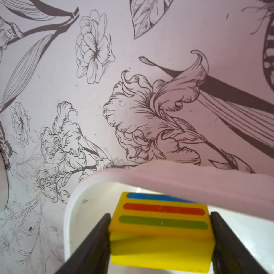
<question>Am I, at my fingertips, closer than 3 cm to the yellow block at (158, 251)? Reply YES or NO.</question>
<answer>YES</answer>
